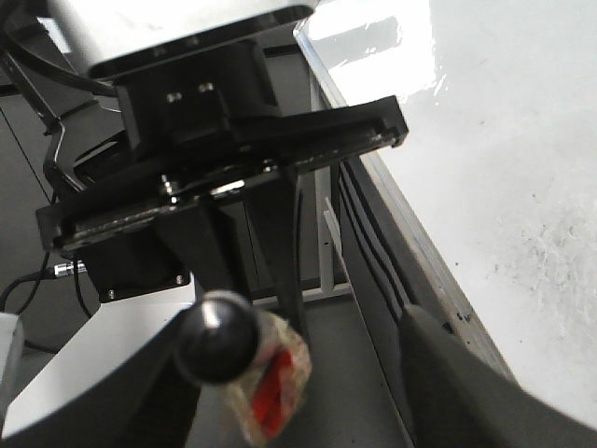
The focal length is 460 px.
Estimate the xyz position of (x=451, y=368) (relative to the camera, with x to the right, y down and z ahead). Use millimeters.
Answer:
(26, 27, 82)

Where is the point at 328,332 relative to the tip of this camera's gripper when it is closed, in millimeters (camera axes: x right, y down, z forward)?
(75, 304, 1180)

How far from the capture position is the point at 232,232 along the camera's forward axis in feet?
0.649

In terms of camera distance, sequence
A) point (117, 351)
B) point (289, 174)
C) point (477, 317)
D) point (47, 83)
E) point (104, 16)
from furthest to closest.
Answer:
point (117, 351) → point (47, 83) → point (477, 317) → point (289, 174) → point (104, 16)

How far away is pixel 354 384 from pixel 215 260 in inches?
43.21

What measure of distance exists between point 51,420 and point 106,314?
1.453 ft

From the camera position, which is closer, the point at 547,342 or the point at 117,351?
the point at 547,342

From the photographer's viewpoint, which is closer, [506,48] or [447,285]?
[447,285]

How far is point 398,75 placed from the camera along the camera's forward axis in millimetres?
506

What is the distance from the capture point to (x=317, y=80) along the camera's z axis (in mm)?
677

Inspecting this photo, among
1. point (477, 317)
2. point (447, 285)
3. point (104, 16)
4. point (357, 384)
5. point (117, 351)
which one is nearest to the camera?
point (104, 16)

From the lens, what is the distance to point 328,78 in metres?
0.640

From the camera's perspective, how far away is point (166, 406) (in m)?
0.086

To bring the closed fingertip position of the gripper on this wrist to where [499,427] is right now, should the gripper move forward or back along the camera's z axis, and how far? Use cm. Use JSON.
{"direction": "back", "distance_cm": 5.3}

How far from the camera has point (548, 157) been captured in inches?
12.46

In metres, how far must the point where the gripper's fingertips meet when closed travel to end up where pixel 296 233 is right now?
0.065

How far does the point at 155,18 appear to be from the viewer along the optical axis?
0.120 m

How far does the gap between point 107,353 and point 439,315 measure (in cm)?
31.3

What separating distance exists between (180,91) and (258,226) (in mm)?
58

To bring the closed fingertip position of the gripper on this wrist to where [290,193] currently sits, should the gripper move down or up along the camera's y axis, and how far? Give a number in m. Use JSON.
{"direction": "up", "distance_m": 0.040}

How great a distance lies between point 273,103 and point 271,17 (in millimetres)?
58

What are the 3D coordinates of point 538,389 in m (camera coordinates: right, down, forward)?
(0.136, 0.101, 0.266)

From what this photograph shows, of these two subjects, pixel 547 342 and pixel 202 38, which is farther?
pixel 547 342

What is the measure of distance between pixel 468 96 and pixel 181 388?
37.7 cm

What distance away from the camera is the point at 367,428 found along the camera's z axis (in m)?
1.089

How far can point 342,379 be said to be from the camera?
119.0 centimetres

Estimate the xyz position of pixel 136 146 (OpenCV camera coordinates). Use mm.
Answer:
(-64, -26, 177)
